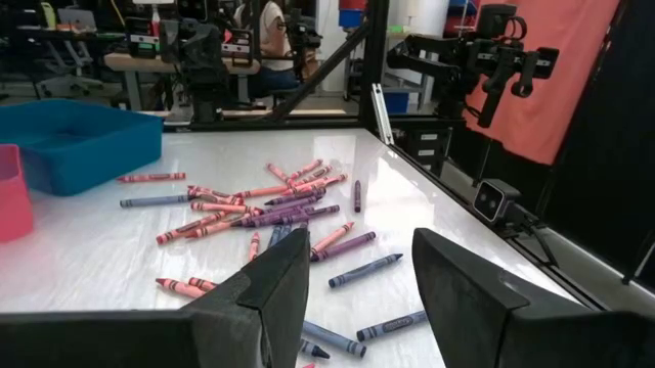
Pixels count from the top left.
Exercise: find the lateral displacement from the fingertips to the blue crayon at (394, 325). Roughly is fine. Tell me briefly.
Around 4 centimetres to the right.
Exercise: find the lateral displacement from the fingertips to the pink crayon at (174, 285). Roughly is fine. Tell me briefly.
Around 15 centimetres to the left.
Exercise: find the lateral displacement from the fingertips to the blue-grey crayon at (383, 262). Roughly is fine. Tell me briefly.
Around 5 centimetres to the right.
How far should the fingers shift up or down, in the wrist frame, to be in line with the blue-grey crayon at (383, 262)? Roughly is fine. Tell me briefly.
Just 14 centimetres down.
